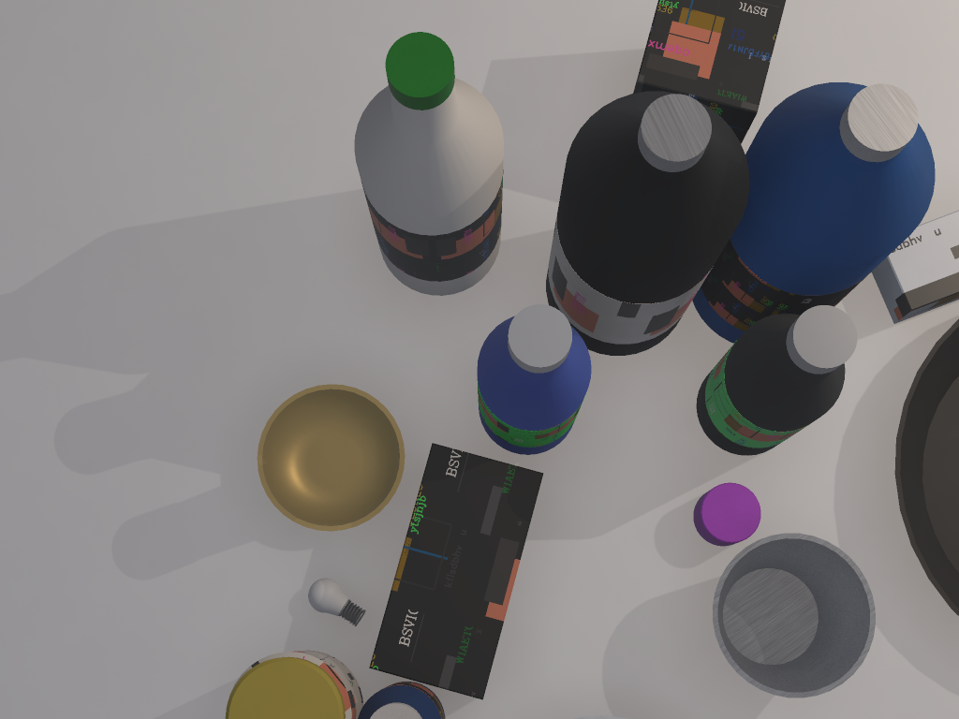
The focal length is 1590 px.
- Tell me the distance from the viewpoint to the box @ [456, 571].
- roughly 87.7 centimeters
- The bowl @ [331, 457] nearer to the lens than pixel [315, 705]?
- no
- How much is the distance from pixel [659, 261] to the bowl @ [331, 457]?
- roughly 29.9 centimeters
- Depth reading at pixel [909, 485]?
- roughly 92.9 centimeters
- For my depth test, please say which of the cylinder @ [727, 514] and pixel [432, 128] is the farther object.
- the cylinder @ [727, 514]
